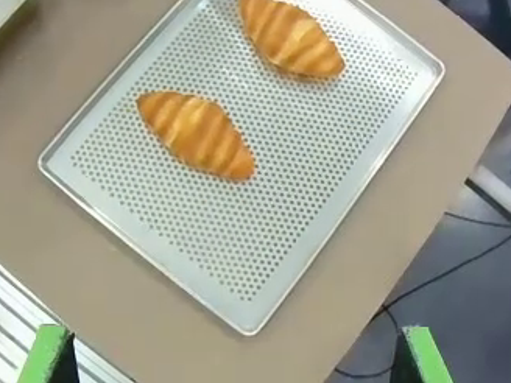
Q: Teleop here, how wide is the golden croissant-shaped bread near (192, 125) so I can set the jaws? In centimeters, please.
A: Just about 7.1 centimeters.
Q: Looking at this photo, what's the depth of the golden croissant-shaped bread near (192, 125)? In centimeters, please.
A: Looks like 58.7 centimeters.
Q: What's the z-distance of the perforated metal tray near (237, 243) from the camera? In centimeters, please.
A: 61.4 centimeters.
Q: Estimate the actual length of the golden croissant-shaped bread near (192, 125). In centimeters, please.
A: Probably 12.9 centimeters.
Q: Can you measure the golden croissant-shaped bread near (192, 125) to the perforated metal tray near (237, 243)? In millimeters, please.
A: It comes to 138 millimeters.
